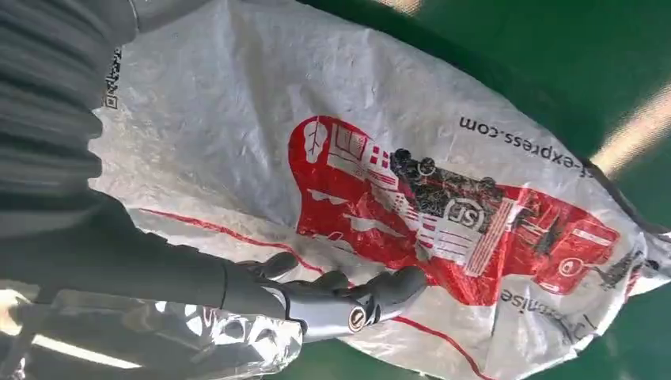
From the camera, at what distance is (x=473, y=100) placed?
134mm

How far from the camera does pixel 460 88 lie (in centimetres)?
13.4
